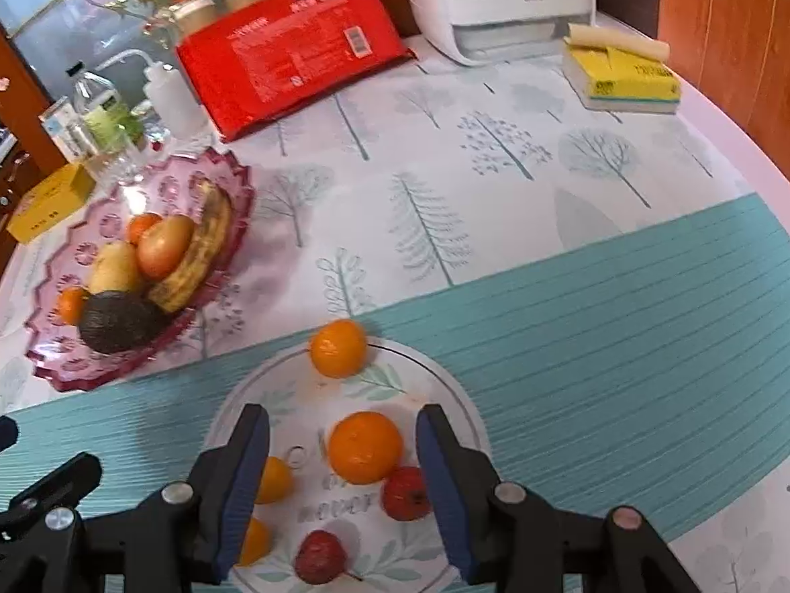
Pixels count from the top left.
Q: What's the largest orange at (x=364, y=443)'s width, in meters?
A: I'd say 0.043 m.
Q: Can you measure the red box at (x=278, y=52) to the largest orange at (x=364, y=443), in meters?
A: About 0.464 m, straight-line.
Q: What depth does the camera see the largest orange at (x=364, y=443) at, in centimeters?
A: About 22.1 cm from the camera.
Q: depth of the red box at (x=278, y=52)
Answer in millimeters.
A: Around 443 mm.
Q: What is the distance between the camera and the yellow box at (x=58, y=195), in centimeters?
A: About 53.5 cm.
